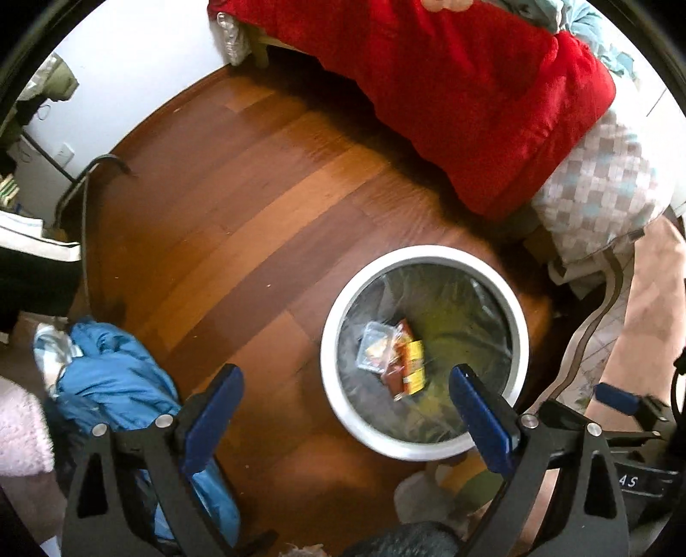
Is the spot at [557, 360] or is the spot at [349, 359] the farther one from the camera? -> the spot at [557, 360]
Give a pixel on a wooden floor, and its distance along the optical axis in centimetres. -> [240, 206], 63.6 centimeters
